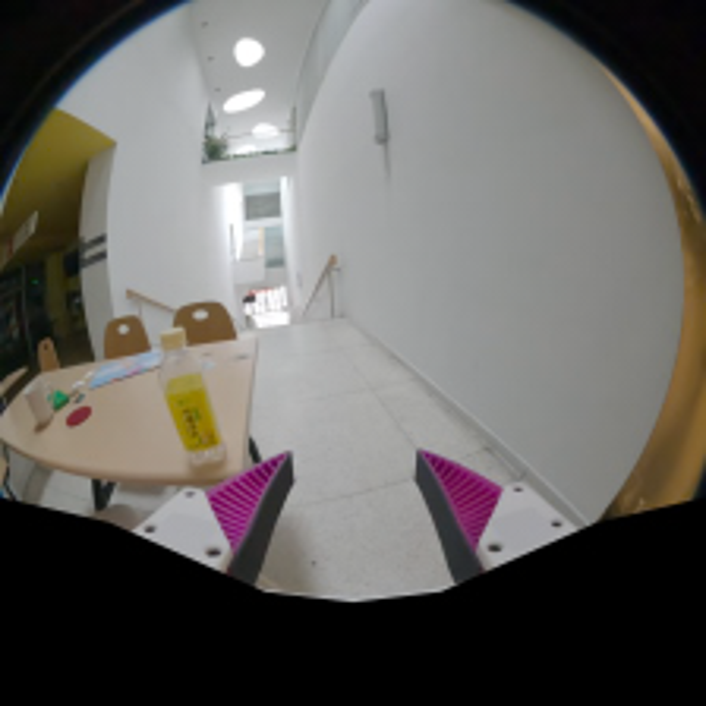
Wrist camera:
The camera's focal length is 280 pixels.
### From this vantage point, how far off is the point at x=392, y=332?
2.52 m

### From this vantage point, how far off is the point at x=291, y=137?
5.86 m

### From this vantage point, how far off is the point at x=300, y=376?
2.38 m

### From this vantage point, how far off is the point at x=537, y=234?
0.87 m

